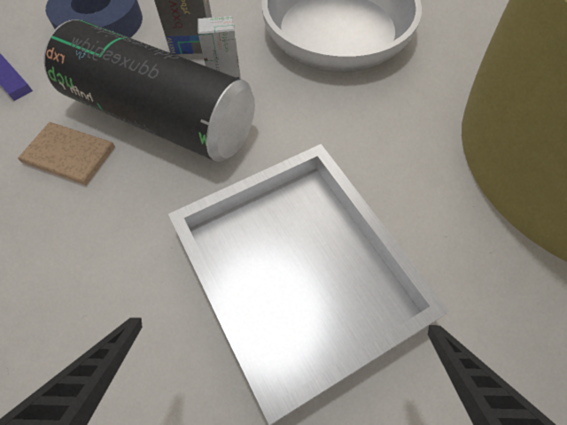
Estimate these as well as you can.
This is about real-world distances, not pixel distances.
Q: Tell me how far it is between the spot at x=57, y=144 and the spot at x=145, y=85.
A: 84 millimetres
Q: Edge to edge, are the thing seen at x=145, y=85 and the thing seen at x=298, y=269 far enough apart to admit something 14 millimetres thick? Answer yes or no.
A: yes
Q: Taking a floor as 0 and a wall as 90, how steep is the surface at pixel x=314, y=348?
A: 0 deg
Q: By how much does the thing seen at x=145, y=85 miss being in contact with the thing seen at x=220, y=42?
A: 9 millimetres
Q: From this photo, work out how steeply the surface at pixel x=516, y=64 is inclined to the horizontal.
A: 88 deg
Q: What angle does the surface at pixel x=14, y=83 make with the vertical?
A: 90 deg
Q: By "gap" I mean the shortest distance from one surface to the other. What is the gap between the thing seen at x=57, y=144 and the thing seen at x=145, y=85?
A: 16 millimetres
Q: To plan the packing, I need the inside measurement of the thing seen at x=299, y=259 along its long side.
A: 108 millimetres
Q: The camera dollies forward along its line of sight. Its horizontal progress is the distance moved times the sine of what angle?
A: 29 deg
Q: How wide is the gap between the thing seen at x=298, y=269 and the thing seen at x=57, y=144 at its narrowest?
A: 70 millimetres
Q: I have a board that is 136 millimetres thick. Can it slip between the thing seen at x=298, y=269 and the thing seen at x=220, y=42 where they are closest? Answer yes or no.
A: no
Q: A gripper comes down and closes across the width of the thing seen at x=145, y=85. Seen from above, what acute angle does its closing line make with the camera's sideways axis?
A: 62 deg
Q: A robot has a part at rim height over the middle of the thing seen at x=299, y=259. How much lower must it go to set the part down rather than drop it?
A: 13 millimetres
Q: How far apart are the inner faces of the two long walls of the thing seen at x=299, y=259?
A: 89 millimetres
